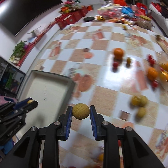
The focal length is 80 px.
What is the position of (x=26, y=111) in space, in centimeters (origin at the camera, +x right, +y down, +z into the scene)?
(-12.6, 5.8, 13.5)

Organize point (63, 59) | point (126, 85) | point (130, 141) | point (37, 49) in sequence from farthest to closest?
1. point (37, 49)
2. point (63, 59)
3. point (126, 85)
4. point (130, 141)

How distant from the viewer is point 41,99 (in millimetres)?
239

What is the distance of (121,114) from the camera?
162 millimetres

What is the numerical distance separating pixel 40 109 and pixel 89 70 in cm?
20.2

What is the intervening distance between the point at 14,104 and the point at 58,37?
0.407 metres

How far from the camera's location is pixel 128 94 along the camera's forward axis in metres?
0.175

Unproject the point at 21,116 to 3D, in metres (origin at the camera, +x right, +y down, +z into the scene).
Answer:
(-0.116, 0.060, 0.105)

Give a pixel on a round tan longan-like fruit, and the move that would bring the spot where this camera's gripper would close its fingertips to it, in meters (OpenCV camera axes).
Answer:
(81, 111), offset (0.000, -0.004, -0.019)

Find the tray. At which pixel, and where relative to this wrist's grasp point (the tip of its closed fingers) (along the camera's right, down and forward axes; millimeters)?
(46,89), offset (-123, -26, 123)

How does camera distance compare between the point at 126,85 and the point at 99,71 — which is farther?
the point at 99,71

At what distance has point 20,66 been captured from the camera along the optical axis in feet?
3.574

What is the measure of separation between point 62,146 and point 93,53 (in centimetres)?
31.1

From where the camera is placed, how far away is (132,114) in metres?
0.152

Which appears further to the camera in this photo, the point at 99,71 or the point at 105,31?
the point at 105,31

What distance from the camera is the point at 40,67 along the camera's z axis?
31.6cm

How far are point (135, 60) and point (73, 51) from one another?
0.231m

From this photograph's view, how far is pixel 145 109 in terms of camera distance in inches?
5.06

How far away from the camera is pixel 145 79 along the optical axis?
0.173 metres
